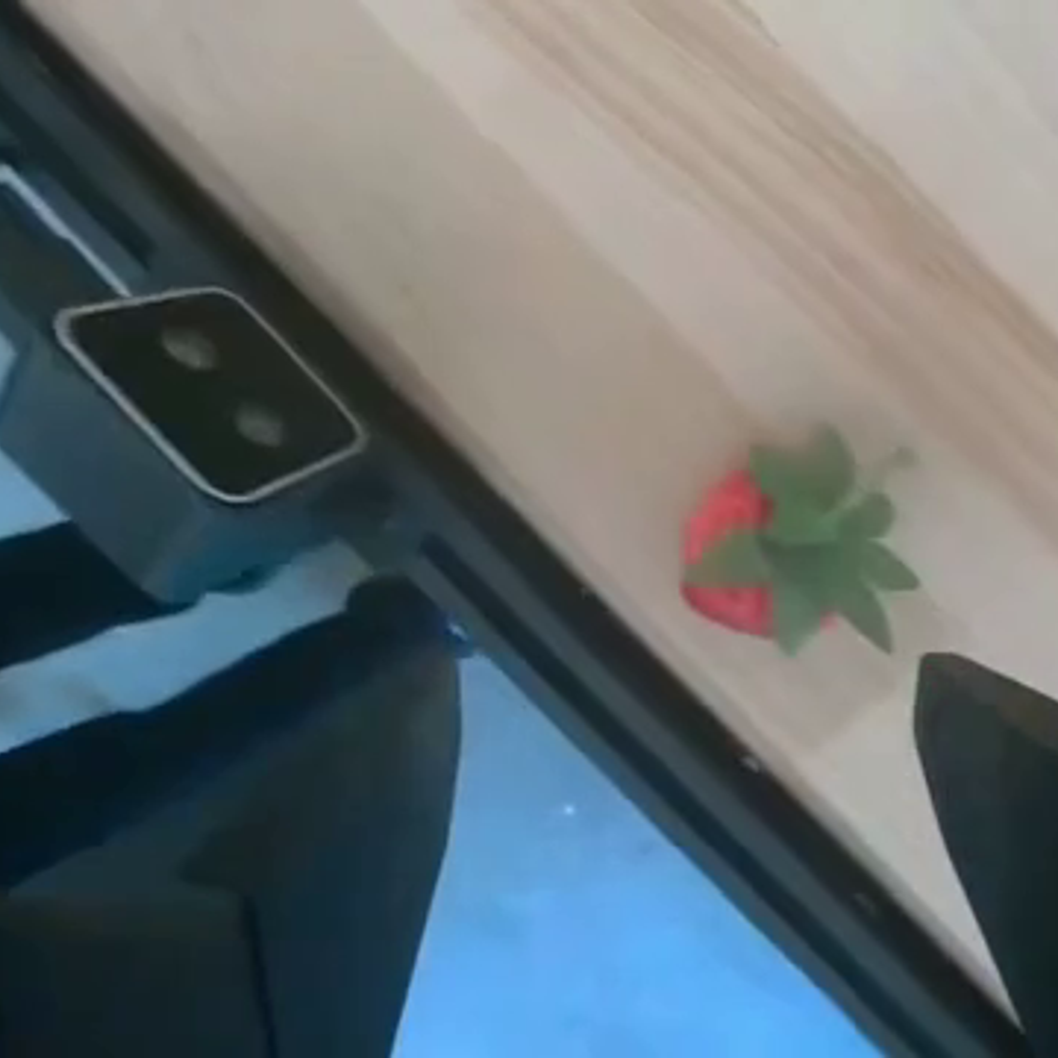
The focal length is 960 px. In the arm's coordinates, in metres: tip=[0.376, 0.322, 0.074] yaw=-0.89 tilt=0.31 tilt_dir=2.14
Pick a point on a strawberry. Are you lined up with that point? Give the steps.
Strawberry: pixel (792, 562)
Spot straight below the gripper: (767, 567)
Offset right in the picture ~ 0.003 m
Offset up in the picture ~ 0.001 m
Picture right, in the arm's axes = (cos(yaw), sin(yaw)) = (cos(-0.89), sin(-0.89)) = (0.629, -0.777)
Picture up, in the arm's axes = (-sin(yaw), cos(yaw)) = (0.777, 0.629)
Move = offset right * picture right + offset up * picture up = 0.003 * (0.629, -0.777) + 0.001 * (0.777, 0.629) = (0.003, -0.002) m
New position = tip + move = (0.376, 0.322) + (0.003, -0.002) = (0.379, 0.320) m
Distance to move = sqrt(0.003**2 + (-0.002)**2) = 0.004 m
Lined up (within 0.02 m)? 0.004 < 0.02, so yes
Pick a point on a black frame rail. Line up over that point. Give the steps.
Black frame rail: pixel (160, 233)
Spot straight below the gripper: (767, 567)
Offset right in the picture ~ -0.126 m
Offset up in the picture ~ 0.048 m
Picture right, in the arm's axes = (cos(yaw), sin(yaw)) = (cos(-0.89), sin(-0.89)) = (0.629, -0.777)
Picture up, in the arm's axes = (-sin(yaw), cos(yaw)) = (0.777, 0.629)
Move = offset right * picture right + offset up * picture up = -0.126 * (0.629, -0.777) + 0.048 * (0.777, 0.629) = (-0.042, 0.128) m
New position = tip + move = (0.376, 0.322) + (-0.042, 0.128) = (0.334, 0.450) m
Distance to move = sqrt((-0.042)**2 + 0.128**2) = 0.135 m
Lined up to begin with (within 0.02 m)? 0.135 >= 0.02, so no
